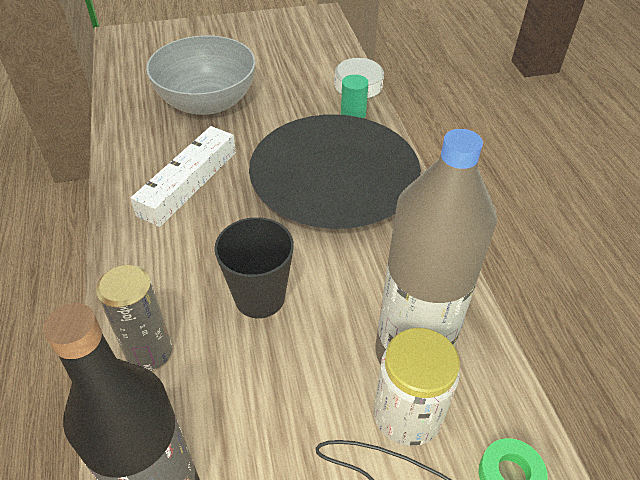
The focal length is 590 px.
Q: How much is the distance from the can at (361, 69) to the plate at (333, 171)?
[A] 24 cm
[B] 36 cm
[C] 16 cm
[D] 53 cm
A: A
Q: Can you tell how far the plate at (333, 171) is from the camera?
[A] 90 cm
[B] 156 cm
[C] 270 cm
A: A
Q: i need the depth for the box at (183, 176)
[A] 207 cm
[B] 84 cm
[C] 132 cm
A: B
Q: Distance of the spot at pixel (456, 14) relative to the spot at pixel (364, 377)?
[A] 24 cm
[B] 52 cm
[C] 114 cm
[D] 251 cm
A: D
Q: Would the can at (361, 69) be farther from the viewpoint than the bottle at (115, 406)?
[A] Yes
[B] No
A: A
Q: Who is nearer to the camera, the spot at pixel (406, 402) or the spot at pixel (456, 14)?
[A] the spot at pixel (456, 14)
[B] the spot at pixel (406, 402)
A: B
